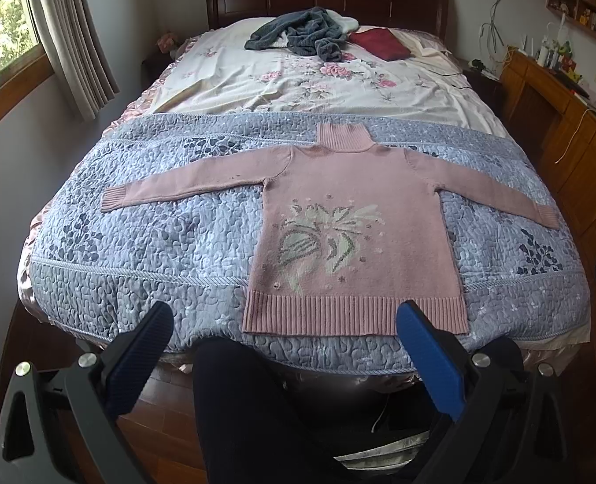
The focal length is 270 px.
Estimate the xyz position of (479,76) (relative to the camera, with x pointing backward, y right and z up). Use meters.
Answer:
(-1.411, 1.397, 1.219)

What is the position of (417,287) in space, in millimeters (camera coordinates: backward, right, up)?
(-502, 240, -93)

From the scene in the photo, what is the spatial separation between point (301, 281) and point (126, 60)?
1.966 meters

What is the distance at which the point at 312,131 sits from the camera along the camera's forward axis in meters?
0.834

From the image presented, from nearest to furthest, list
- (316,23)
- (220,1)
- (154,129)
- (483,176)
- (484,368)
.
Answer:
(484,368) → (483,176) → (154,129) → (316,23) → (220,1)

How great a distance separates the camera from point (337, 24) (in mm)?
1282

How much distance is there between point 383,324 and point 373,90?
0.961 metres

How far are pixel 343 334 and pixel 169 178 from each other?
583 mm

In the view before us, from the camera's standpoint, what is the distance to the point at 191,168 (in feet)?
2.265

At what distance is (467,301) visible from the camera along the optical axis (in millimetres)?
479

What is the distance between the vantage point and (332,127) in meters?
0.837

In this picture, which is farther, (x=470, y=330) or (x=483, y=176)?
(x=483, y=176)

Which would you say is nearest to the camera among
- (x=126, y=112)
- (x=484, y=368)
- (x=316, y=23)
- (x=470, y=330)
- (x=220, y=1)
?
(x=484, y=368)

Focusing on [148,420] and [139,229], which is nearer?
[139,229]

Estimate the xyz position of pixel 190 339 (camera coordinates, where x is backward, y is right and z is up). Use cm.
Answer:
(-44.5, -19.4, -18.1)

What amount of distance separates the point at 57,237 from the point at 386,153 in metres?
0.959

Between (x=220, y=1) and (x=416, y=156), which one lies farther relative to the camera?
(x=220, y=1)

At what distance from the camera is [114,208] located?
23.25 inches

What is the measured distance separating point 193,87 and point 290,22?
76.5 cm

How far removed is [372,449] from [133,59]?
7.808 ft

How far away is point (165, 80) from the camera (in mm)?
1046

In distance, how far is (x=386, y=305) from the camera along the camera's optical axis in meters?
0.484

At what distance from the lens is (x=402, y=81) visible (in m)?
1.046
